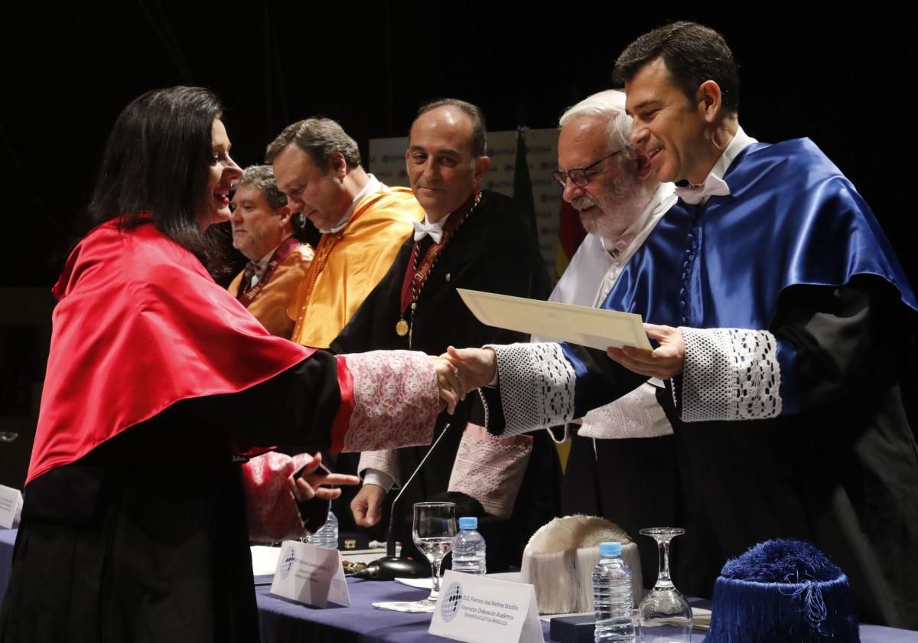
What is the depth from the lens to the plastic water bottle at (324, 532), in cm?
314.8
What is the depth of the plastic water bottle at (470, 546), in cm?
240.2
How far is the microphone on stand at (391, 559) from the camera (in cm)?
270.9
